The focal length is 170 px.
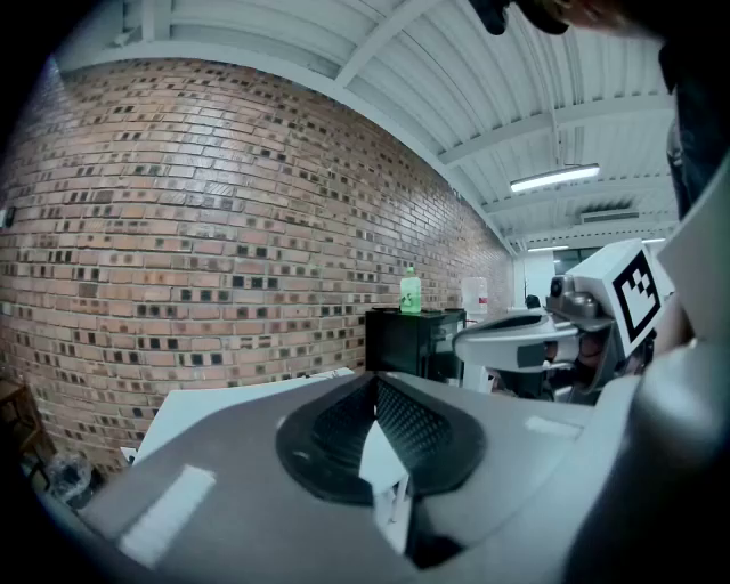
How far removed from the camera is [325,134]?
78.6 cm

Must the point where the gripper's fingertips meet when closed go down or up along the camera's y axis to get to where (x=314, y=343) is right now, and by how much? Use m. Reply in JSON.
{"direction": "down", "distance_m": 0.202}

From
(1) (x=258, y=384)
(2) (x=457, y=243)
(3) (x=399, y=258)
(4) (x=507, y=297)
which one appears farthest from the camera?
(4) (x=507, y=297)

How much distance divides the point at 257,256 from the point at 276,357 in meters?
0.428

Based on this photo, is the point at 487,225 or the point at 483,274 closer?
the point at 483,274

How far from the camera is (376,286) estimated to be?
39.54 inches

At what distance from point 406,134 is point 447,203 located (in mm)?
830

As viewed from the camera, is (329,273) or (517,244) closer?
(329,273)

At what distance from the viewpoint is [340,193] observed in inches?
33.66

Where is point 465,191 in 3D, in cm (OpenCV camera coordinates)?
(137.6, -139.6, 206.1)

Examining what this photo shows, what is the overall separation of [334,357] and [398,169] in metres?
1.386

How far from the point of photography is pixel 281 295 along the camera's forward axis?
0.672 meters

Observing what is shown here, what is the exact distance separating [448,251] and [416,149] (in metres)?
1.046

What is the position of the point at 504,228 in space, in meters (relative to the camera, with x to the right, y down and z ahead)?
(3.769, -1.682, 3.909)

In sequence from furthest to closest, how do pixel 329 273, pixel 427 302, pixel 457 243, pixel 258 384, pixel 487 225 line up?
1. pixel 487 225
2. pixel 457 243
3. pixel 427 302
4. pixel 329 273
5. pixel 258 384

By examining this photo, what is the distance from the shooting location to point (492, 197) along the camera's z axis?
2.645m

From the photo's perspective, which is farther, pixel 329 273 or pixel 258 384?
pixel 329 273

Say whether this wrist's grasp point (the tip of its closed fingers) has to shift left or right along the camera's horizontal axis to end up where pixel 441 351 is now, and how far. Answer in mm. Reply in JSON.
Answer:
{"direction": "right", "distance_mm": 301}

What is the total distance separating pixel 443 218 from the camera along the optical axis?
1571mm

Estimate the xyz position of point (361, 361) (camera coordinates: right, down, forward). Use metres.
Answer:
(-0.044, 0.403, 0.917)

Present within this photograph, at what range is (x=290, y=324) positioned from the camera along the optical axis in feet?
2.274

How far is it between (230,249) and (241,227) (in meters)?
0.096

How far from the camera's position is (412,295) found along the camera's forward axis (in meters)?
0.768

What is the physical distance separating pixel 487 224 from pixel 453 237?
187.8 cm

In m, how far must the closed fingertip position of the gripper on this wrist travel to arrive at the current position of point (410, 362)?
0.630

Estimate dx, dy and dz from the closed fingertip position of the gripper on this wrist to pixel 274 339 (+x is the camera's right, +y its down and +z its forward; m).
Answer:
(-0.401, 0.156, 0.538)

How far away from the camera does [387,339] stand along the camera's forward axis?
0.784m
